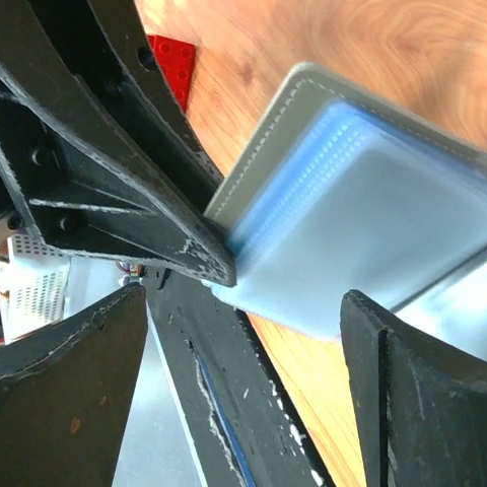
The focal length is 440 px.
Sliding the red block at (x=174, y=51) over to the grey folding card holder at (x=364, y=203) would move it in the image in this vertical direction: down.
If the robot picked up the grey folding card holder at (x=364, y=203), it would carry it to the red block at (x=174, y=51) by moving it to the left in the frame.
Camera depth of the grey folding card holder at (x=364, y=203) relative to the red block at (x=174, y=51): closer.
